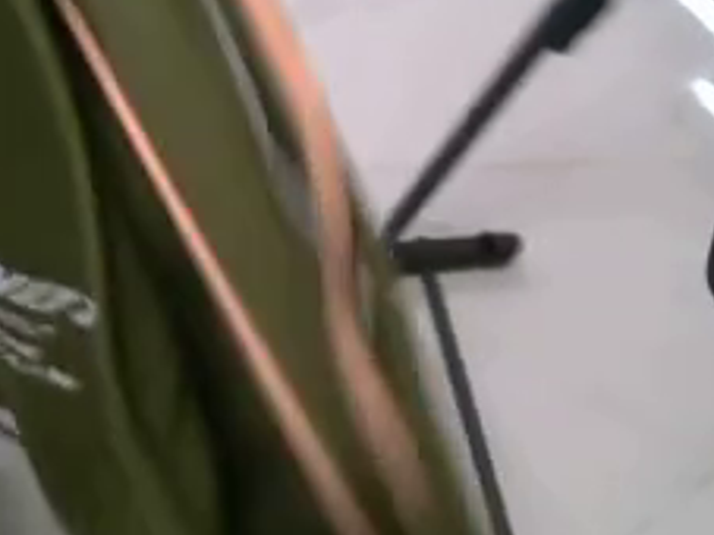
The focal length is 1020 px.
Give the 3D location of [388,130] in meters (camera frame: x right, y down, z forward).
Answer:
(0.036, -0.182, 1.331)

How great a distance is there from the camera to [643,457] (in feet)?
4.084

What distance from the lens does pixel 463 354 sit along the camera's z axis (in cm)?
122.7

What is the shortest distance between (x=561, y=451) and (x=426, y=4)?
0.642 metres

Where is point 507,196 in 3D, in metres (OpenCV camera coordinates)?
(0.191, -0.096, 1.348)

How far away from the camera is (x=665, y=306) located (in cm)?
134.6

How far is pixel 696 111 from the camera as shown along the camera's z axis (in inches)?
59.41

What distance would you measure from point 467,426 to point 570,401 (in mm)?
139

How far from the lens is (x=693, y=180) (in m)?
1.451

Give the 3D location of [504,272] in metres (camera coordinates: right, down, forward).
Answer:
(0.179, 0.002, 1.294)

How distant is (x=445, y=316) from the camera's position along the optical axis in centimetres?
123.9

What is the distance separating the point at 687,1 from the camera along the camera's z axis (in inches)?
62.81

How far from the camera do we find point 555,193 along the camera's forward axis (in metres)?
1.370

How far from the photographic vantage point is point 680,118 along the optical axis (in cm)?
149.3
